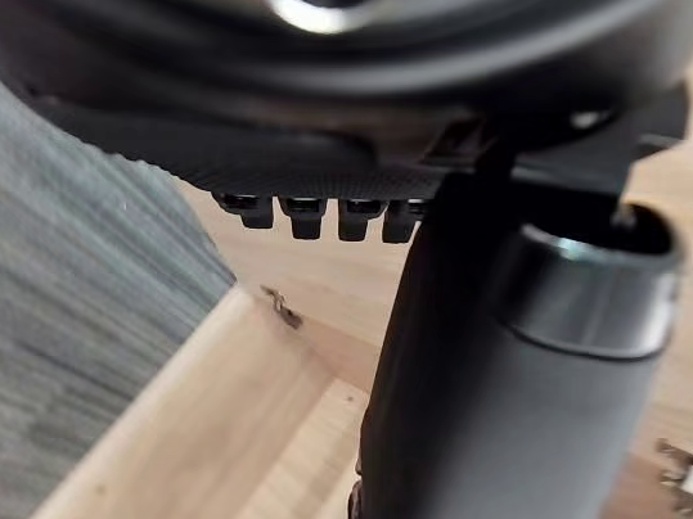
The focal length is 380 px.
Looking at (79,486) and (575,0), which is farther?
(79,486)

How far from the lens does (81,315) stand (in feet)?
1.93

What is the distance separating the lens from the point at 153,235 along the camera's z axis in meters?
0.64

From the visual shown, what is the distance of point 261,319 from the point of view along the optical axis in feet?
2.46

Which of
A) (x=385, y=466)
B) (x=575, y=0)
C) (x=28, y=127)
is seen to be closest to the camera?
(x=575, y=0)

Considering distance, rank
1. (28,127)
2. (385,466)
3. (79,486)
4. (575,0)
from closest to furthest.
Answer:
(575,0)
(385,466)
(28,127)
(79,486)

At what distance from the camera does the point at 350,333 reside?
558 millimetres

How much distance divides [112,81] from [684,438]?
14.77 inches

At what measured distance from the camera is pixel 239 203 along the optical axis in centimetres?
11.0

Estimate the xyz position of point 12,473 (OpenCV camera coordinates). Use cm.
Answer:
(-51.1, 32.7, 56.1)

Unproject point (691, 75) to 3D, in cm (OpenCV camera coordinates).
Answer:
(13.1, -7.0, 15.0)

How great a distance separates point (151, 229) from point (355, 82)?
0.68 meters

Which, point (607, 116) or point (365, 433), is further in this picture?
point (365, 433)

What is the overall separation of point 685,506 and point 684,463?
7.4 cm

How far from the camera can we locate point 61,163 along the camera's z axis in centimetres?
53.2

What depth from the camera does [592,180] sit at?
0.165 ft

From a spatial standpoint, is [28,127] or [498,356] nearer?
[498,356]

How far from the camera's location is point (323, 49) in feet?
0.15

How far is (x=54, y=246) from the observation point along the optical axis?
545 mm

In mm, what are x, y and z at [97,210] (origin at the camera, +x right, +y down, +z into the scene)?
(-376, -74, 575)

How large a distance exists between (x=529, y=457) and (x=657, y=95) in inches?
1.94

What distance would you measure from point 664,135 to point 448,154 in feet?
0.09
